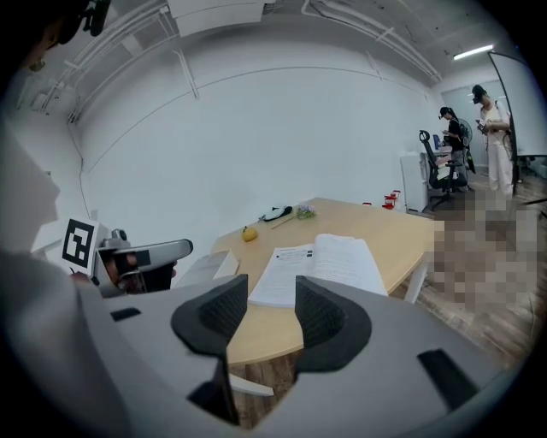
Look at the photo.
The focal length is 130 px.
Q1. Camera-to-surface at (x=246, y=260) range in centimetres? Roughly is fine. Say it as you would aloud.
A1. Fifty-eight centimetres.

Q2. Depth of the surface at (x=216, y=168) from the viewer in centimetres? Roughly is fine. Say it as you would aloud.
A2. One hundred centimetres.

Q3. Camera-to-surface at (x=287, y=203) range in centimetres? Roughly is fine. Say it as you would aloud.
A3. One hundred eighteen centimetres.

Q4. Tell me the distance from the viewpoint to the surface at (x=281, y=267). Answer in centimetres. Roughly is fine. Say it as you would aloud.
A4. Forty-three centimetres.

Q5. does the surface at (x=279, y=145) sit further than 60 centimetres away from the lens
A5. Yes.

Q6. Report the point-to-point distance between the surface at (x=246, y=260) and the surface at (x=216, y=168). Answer in centimetres. Roughly is fine. Say it as you would aloud.
A6. Eighty-two centimetres.

